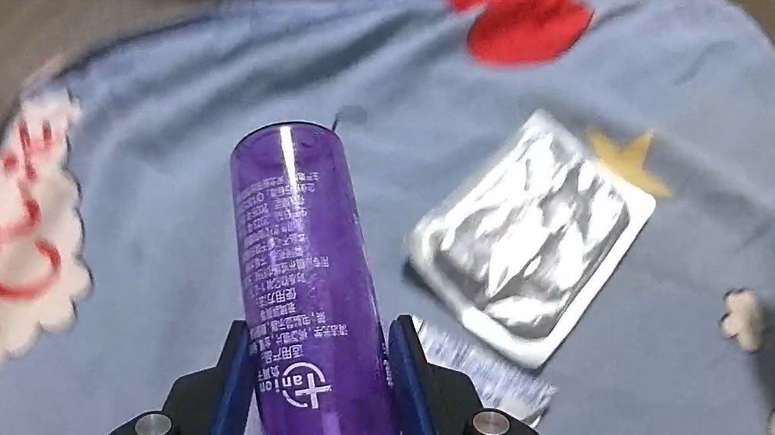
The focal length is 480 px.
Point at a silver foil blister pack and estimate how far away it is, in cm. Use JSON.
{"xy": [517, 252], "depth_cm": 16.5}
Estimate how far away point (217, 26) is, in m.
0.234
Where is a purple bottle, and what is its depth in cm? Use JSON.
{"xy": [322, 392], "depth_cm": 10.0}
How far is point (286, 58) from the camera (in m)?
0.221
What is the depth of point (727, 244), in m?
0.163
